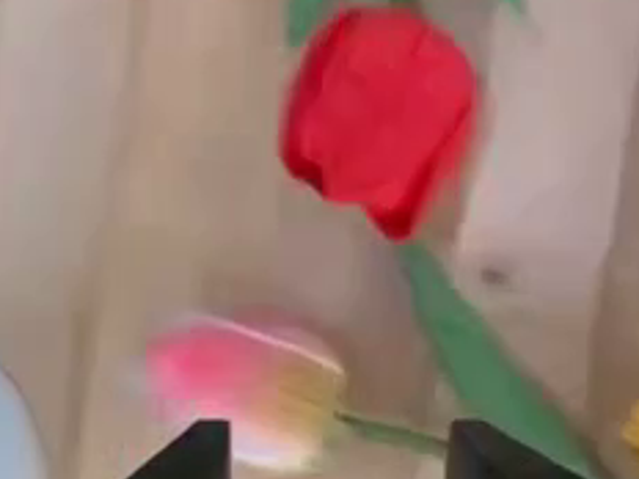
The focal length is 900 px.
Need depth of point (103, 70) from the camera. About 23.2 cm
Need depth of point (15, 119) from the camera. About 24.0 cm
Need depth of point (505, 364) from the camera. About 20.1 cm
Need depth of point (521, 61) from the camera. About 20.3 cm
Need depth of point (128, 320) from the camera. About 23.0 cm
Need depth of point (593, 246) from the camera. About 19.8 cm
